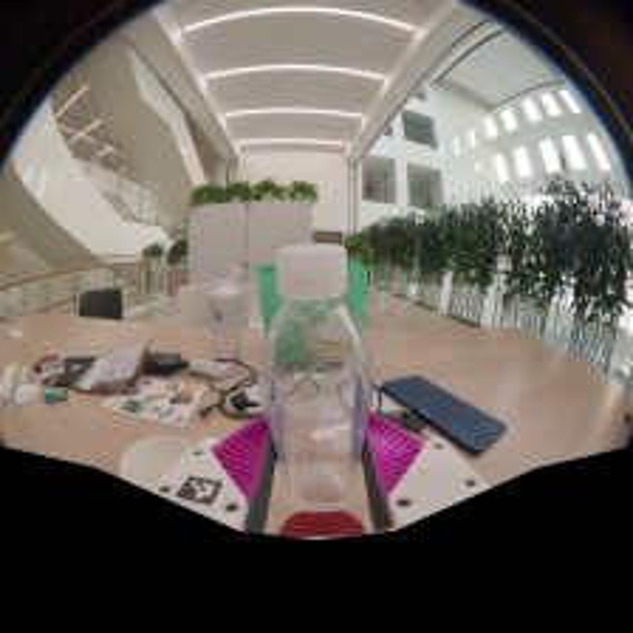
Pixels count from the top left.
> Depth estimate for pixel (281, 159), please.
640.6 cm.
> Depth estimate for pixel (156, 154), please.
361.2 cm.
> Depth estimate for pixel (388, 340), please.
86.5 cm.
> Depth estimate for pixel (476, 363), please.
63.7 cm.
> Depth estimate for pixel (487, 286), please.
230.3 cm.
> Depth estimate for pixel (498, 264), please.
208.9 cm.
